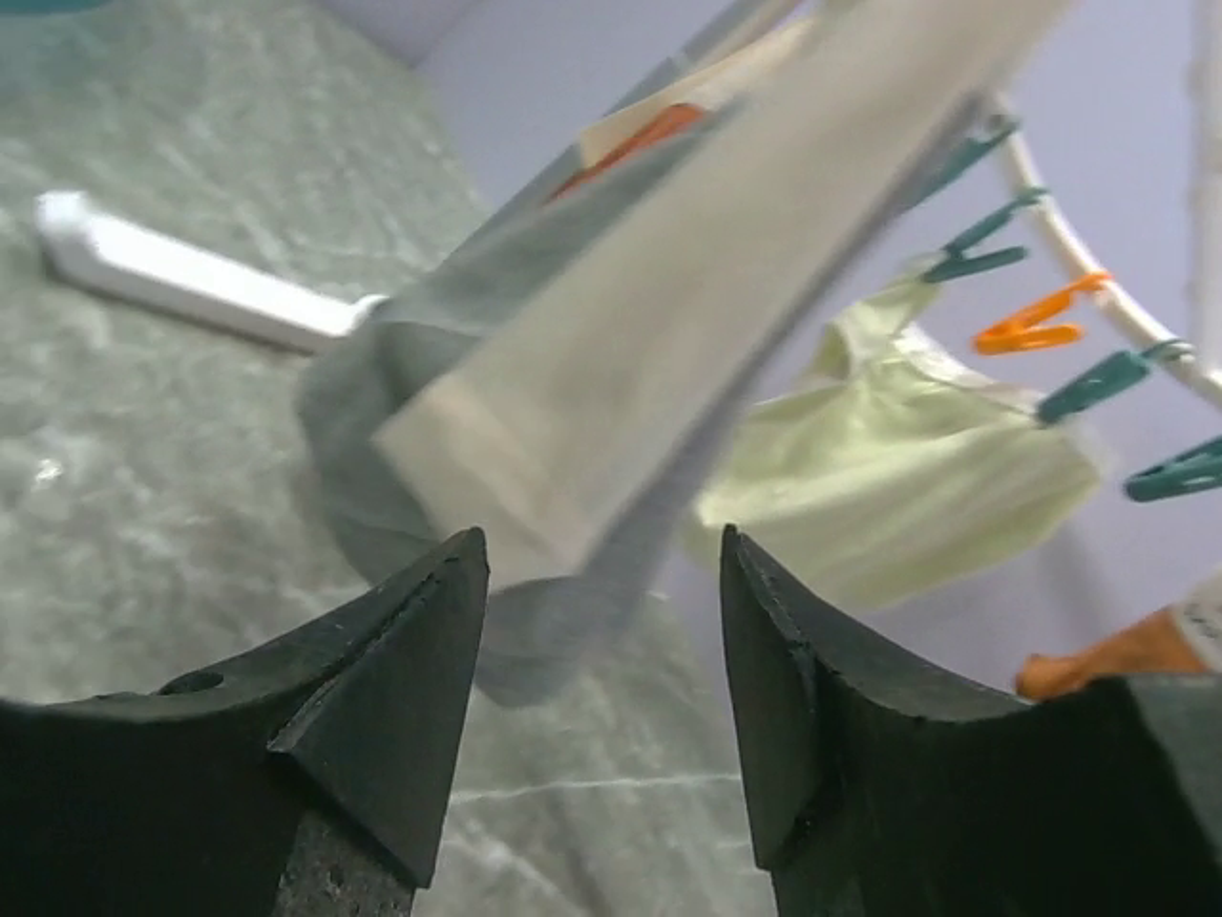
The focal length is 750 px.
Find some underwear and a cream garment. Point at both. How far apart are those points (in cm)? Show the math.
Underwear: at (575, 325), depth ≈ 18.2 cm
Cream garment: at (898, 480), depth ≈ 44.7 cm
Offset in the image plane ≈ 18.1 cm
Depth offset = 44.7 - 18.2 = 26.5 cm
Distance = √(offset in the image plane² + depth offset²) = √(18.1² + 26.5²) = 32.1 cm
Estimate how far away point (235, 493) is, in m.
0.344
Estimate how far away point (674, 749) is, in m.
0.507
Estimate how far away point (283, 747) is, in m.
0.064
